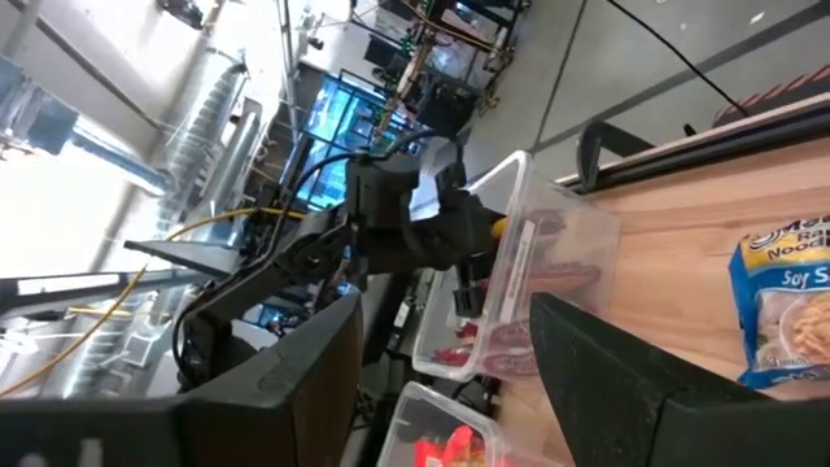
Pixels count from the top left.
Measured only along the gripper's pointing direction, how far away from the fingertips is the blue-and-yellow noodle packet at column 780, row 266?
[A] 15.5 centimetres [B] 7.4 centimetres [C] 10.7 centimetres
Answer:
A
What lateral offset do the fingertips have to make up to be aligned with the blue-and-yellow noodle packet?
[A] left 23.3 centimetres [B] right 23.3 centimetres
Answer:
B
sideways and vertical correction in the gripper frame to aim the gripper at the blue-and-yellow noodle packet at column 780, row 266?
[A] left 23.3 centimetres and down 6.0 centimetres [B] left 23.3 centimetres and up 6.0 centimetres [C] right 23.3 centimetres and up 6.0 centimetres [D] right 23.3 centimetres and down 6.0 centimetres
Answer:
D
